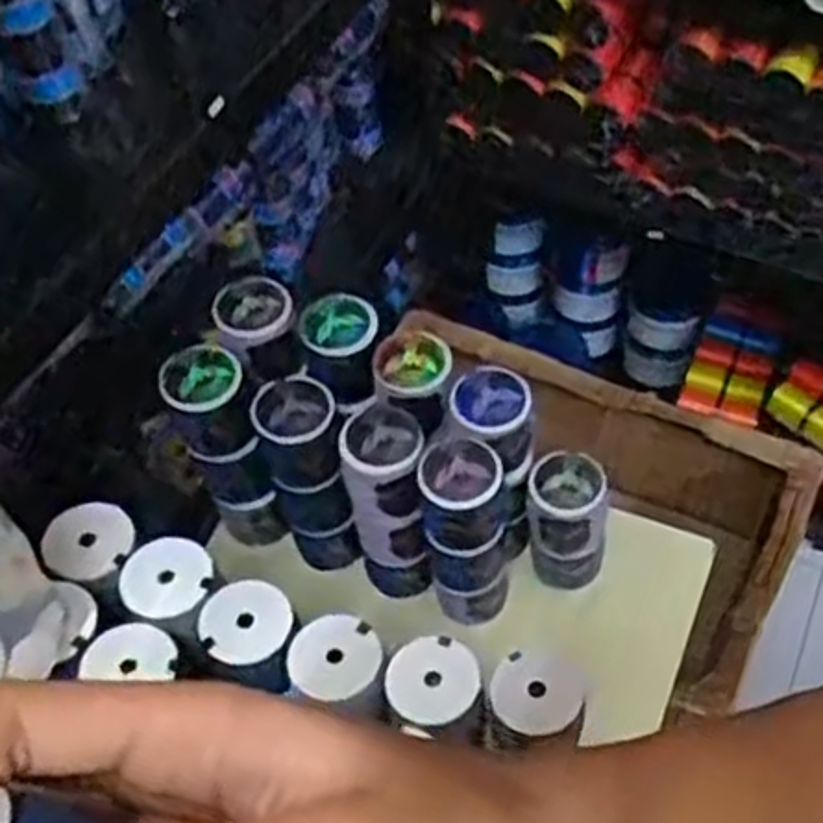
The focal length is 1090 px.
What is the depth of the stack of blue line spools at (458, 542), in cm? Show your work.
Edge pixels: (453, 434), (480, 625)
Physical size ≈ 14.0 cm
Size in pixels = √((480 − 453)² + (625 − 434)²) = 193 px
Distance = focal length × physical size / size in pixels = 1090 × 14.0 / 193 = 79.1 cm
